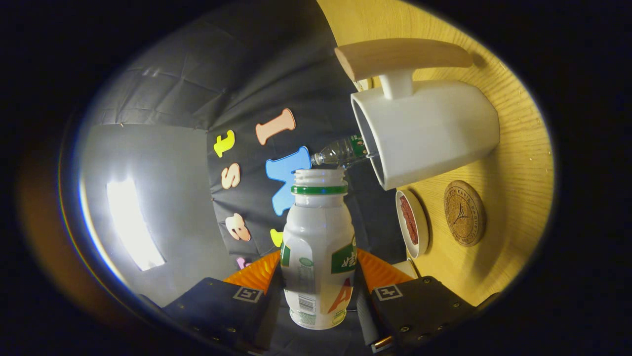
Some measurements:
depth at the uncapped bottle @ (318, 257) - 3.5 in
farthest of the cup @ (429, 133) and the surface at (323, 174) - The surface at (323, 174)
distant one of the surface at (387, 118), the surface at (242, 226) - The surface at (242, 226)
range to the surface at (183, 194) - 43.7 in
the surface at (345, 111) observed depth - 29.0 in
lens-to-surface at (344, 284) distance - 3.8 in
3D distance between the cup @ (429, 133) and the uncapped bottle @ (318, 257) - 3.8 in
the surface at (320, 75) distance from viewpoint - 27.5 in
